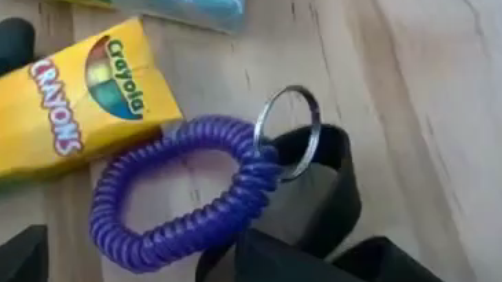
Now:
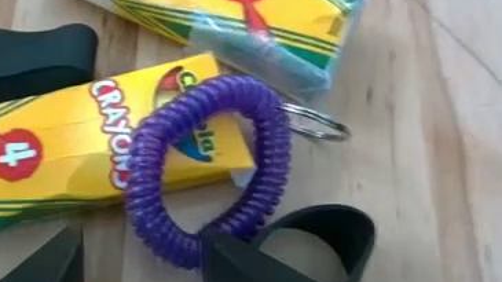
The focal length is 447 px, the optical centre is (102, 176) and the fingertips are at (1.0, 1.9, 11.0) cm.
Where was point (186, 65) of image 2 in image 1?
[113, 33]
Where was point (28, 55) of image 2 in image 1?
out of view
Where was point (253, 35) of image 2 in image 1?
out of view
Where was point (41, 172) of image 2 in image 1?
out of view
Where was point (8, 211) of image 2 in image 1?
out of view
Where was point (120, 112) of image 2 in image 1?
[56, 87]
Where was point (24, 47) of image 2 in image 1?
out of view
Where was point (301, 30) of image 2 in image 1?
out of view
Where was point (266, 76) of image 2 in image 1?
[188, 16]
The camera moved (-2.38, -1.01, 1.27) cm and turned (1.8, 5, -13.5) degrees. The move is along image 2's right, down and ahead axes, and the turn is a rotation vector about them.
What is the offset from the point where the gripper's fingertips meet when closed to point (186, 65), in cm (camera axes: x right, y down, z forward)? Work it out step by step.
In image 1: (113, 33)
Lens distortion: small
With the camera's turn undone = (113, 33) rotated by (-1.8, -5, 13.5) degrees = (106, 50)
Parallax in x = 106 − 186 = -80 px
Pixels from centre = 106 − 102 = 4 px
Depth = (focal length × move right − pixels from centre × move ahead) ÷ parallax = (447 × (-2.38) − 4 × 1.27) ÷ (-80) = (-1063.86 − 5.08) ÷ (-80) = -1068.94 ÷ (-80) = 13.4 cm
Right of the camera = (x − centre x) × depth ÷ focal length = (186 − 102) × 13.4 ÷ 447 = 2.5 cm
Down from the camera = (y − centre y) × depth ÷ focal length = (65 − 176) × 13.4 ÷ 447 = -3.3 cm
From the fingertips = (right, down, depth) − fingertips = (2.5, -3.3, 13.4) − (1.0, 1.9, 11.0) = (1.5, -5.2, 2.4) cm
If I closed now, would that point be between the fingertips? no
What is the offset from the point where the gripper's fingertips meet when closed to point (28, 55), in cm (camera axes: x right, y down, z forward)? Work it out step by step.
In image 1: out of view, so can't triangulate
Depth by eye ≈ 13.2 cm
Right of the camera = (x − centre x) × depth ÷ focal length = (28 − 102) × 13.2 ÷ 447 = -2.2 cm
Down from the camera = (y − centre y) × depth ÷ focal length = (55 − 176) × 13.2 ÷ 447 = -3.6 cm
From the fingertips = (right, down, depth) − fingertips = (-2.2, -3.6, 13.2) − (1.0, 1.9, 11.0) = (-3.2, -5.5, 2.2) cm
If I closed now, would that point be between the fingertips? no
